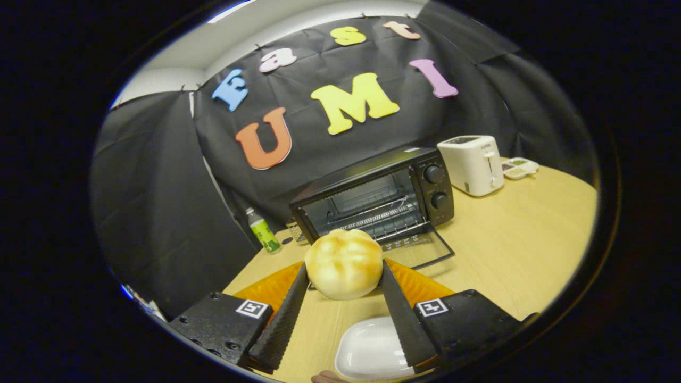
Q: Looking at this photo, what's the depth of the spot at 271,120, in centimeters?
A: It's roughly 74.5 centimeters from the lens.
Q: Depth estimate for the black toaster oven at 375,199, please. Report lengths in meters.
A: 0.537 meters, roughly.
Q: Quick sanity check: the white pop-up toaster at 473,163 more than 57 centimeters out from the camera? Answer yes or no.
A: no
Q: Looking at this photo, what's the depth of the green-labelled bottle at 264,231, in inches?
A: It's about 21.4 inches away.
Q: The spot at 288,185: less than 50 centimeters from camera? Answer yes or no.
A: no
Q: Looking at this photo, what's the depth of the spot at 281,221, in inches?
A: 33.1 inches, roughly.
